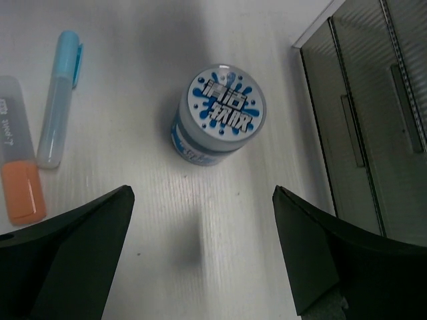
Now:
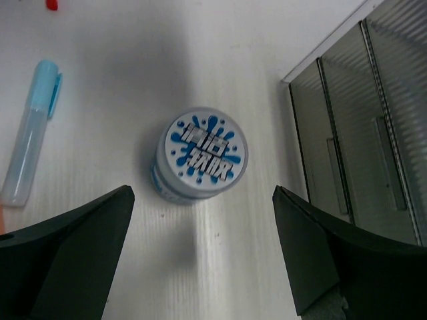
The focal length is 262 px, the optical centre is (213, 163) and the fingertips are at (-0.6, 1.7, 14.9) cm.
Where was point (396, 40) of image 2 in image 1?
out of view
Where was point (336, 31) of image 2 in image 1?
out of view
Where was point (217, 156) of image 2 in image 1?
[237, 109]
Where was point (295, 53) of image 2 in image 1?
[305, 18]
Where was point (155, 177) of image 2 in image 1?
[177, 136]
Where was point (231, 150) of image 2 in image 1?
[250, 104]
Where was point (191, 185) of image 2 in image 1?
[215, 136]
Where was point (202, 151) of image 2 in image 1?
[223, 105]
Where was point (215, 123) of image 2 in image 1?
[233, 79]
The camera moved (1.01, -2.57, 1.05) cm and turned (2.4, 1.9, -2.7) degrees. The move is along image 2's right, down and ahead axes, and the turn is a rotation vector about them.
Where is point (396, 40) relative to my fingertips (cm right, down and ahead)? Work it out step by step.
Same point in image 1: out of view, so can't triangulate
Depth: about 20.8 cm
Right of the camera: about 14.7 cm
Down from the camera: about -10.0 cm
Offset = (right, down, depth) - fingertips = (14.7, -10.0, 20.8) - (-0.6, 1.7, 14.9) = (15.3, -11.7, 5.9) cm
Between the fingers? no
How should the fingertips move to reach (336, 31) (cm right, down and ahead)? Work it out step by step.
Same point in image 1: out of view, so can't triangulate
Depth: about 23.3 cm
Right of the camera: about 11.1 cm
Down from the camera: about -12.0 cm
Offset = (right, down, depth) - fingertips = (11.1, -12.0, 23.3) - (-0.6, 1.7, 14.9) = (11.7, -13.7, 8.4) cm
Between the fingers? no
